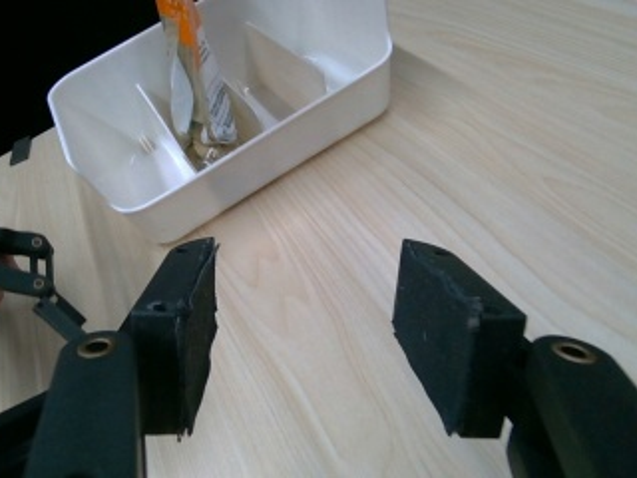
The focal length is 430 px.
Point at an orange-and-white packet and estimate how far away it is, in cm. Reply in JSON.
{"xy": [202, 108], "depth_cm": 28.9}
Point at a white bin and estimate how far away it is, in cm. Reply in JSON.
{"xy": [287, 62], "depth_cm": 33.0}
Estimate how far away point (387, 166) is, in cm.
30.5
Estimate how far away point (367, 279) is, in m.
0.256
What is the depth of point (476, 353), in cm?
7.1
